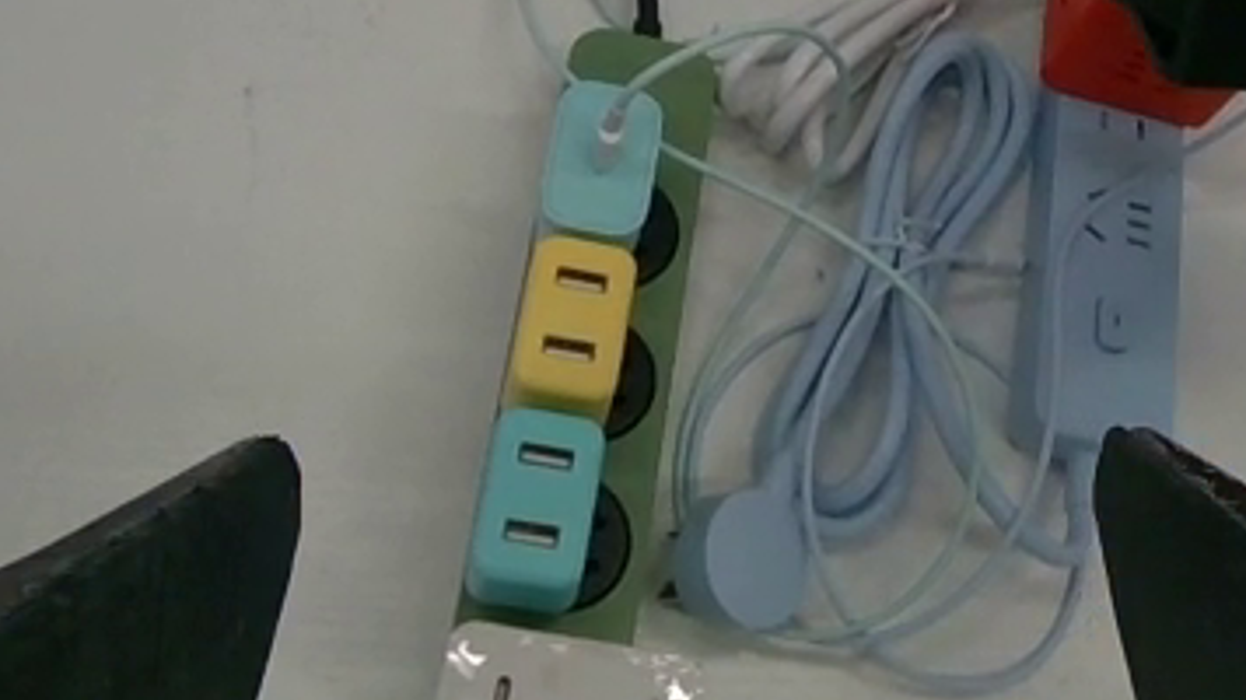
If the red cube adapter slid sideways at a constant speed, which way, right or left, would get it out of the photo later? left
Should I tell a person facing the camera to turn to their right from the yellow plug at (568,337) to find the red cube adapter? no
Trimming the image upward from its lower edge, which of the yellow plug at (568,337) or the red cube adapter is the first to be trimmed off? the yellow plug
